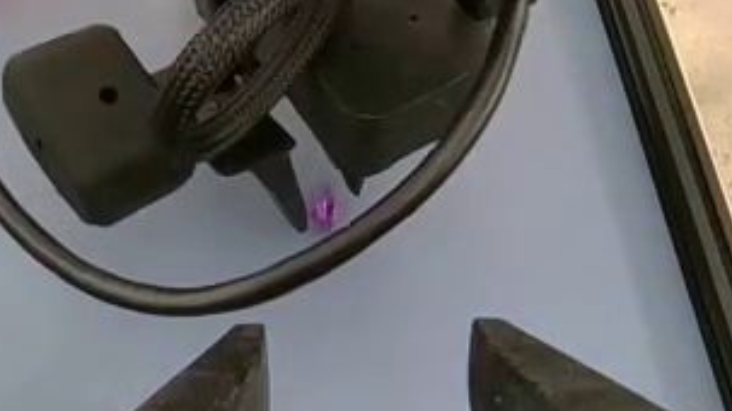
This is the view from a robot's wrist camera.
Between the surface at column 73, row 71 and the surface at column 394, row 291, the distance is 6.6 in.
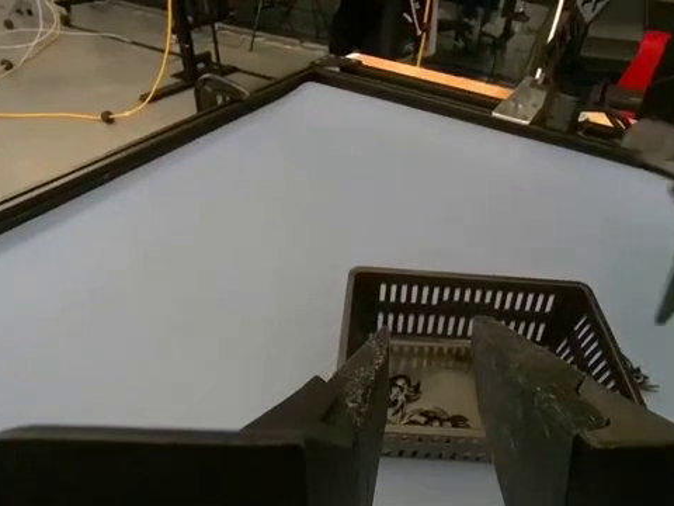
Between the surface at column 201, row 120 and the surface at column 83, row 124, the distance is 101.1 in.
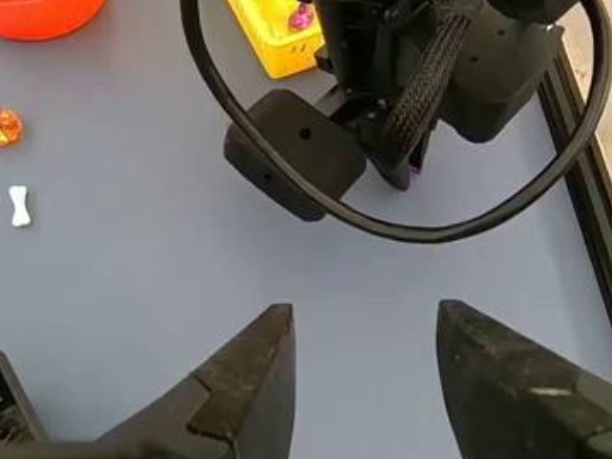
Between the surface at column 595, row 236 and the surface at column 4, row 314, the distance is 14.2 in.
